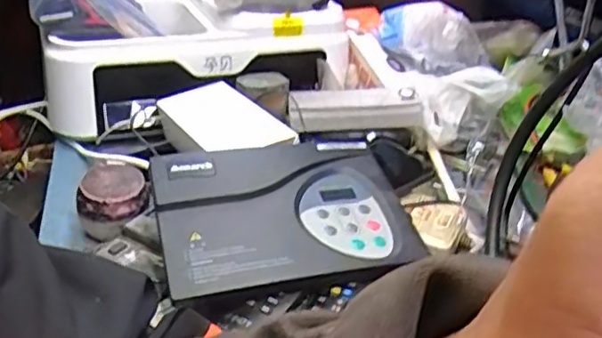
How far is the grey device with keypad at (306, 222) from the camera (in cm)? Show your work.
Endpoints: (157, 229), (399, 202)
True size: about 19.8 cm
Apparent size = sqrt((399 - 157)^2 + (229 - 202)^2) = 244 px
Focal length: about 620 px
Distance = focal length * true size / apparent size = 620 * 19.8 / 244 = 50.3 cm
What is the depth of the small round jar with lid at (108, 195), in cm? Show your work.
Endpoints: (76, 193), (149, 193)
True size: about 6.6 cm
Apparent size = 149 - 76 = 73 px
Distance = focal length * true size / apparent size = 620 * 6.6 / 73 = 56.1 cm
